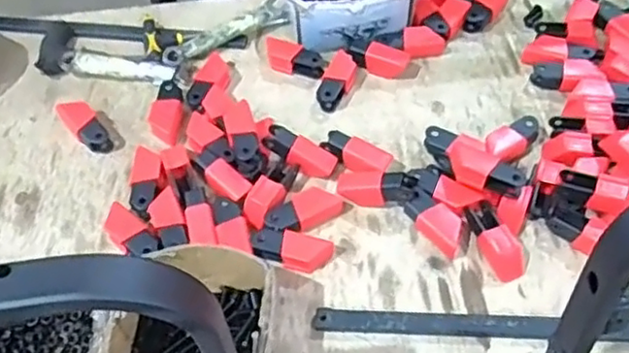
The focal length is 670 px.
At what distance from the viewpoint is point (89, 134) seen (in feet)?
2.65

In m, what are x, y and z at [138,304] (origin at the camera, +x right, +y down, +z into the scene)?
(-0.100, 0.073, 0.379)

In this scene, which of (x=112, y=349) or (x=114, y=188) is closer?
(x=112, y=349)

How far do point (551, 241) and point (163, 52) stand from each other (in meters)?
0.55

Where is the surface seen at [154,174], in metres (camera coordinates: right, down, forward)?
(-0.184, -0.003, 0.768)

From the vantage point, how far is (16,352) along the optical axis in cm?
66.3

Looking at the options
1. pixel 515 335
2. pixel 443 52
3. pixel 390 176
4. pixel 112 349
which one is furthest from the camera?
pixel 443 52

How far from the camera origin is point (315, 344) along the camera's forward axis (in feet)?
2.20

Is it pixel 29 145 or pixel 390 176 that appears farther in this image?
pixel 29 145

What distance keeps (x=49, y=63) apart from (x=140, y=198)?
27.8cm

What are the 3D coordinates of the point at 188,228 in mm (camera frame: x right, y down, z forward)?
(-137, 57, 725)

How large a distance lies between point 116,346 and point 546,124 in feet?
1.87

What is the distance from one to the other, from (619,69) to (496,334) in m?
0.42

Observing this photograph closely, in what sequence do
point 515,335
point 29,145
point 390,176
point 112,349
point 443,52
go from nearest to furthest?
point 112,349
point 515,335
point 390,176
point 29,145
point 443,52

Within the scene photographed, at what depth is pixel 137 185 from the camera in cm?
76.1

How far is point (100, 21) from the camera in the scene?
0.99 meters

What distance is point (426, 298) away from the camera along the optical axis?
2.290 feet

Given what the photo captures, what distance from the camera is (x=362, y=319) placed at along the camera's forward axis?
67.5cm

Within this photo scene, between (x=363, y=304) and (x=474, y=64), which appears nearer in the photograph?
(x=363, y=304)

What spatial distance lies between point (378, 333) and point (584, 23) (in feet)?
1.79

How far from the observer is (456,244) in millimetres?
720

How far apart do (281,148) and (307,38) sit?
0.627ft

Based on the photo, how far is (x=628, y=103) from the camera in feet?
2.77
